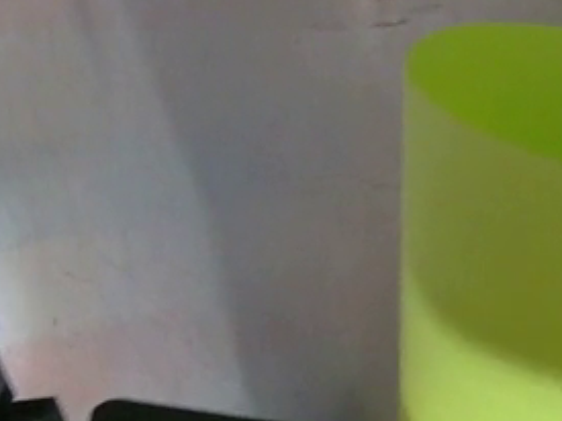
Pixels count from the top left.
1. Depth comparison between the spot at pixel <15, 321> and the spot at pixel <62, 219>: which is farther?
the spot at pixel <15, 321>
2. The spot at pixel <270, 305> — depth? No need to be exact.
181 millimeters
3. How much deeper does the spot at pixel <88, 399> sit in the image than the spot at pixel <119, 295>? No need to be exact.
44 millimeters
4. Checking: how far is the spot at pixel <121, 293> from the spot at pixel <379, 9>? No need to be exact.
150 millimeters
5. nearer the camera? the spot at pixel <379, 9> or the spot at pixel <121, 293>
the spot at pixel <379, 9>
